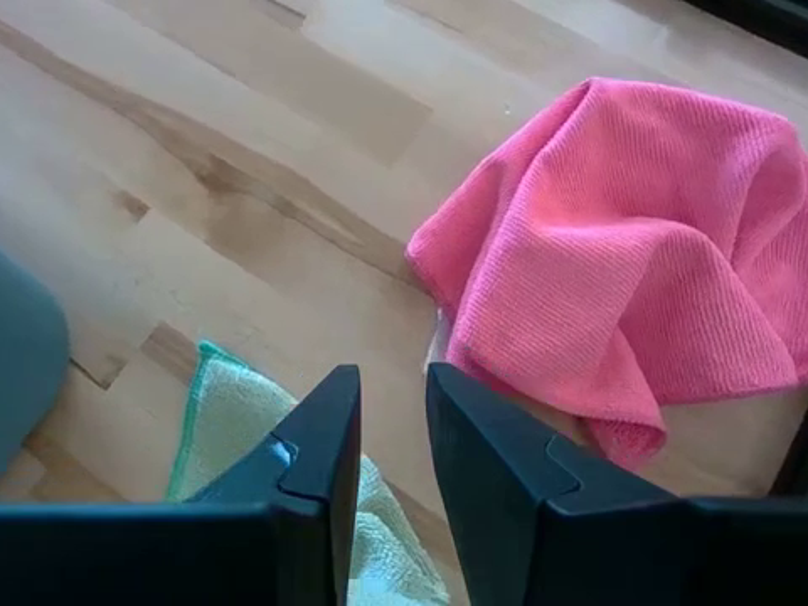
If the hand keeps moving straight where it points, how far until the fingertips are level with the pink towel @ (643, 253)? 123 millimetres.
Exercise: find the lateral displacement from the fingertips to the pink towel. 110 millimetres to the right.
